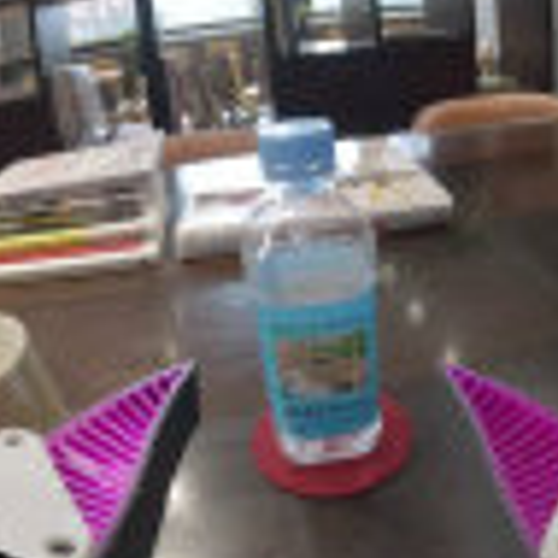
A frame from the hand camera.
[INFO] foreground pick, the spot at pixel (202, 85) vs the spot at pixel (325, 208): the spot at pixel (325, 208)
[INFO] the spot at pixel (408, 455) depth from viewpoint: 26.2cm
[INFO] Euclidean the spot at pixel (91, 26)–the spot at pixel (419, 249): 583.3cm
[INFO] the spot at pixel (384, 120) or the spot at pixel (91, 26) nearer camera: the spot at pixel (384, 120)
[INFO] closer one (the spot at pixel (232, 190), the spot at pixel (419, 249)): the spot at pixel (419, 249)
